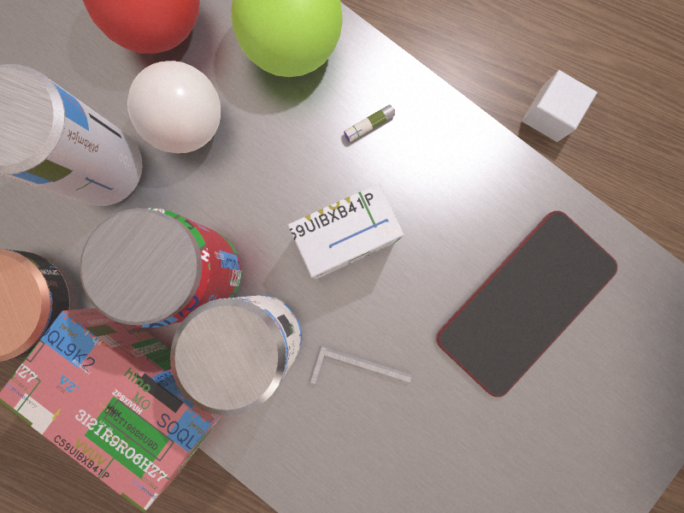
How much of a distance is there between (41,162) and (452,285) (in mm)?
299

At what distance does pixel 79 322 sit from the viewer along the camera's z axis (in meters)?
0.328

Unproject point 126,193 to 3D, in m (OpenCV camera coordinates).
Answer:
(-0.173, -0.050, 0.395)

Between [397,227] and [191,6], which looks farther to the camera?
[191,6]

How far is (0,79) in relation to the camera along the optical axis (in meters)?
0.287

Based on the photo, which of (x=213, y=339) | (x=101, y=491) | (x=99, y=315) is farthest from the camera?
(x=101, y=491)

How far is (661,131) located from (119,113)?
45.3 centimetres

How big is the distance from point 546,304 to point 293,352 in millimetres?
207

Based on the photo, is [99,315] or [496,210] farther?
[496,210]

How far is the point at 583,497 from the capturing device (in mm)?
391

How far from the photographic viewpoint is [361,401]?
1.297 ft

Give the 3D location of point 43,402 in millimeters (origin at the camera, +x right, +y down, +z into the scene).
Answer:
(-195, 95, 322)

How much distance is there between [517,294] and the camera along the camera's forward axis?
39.2cm

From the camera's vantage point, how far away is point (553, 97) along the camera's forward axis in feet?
1.243

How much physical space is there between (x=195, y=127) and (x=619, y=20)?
363 mm

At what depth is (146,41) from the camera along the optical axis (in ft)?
1.203

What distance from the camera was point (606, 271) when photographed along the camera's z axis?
394mm
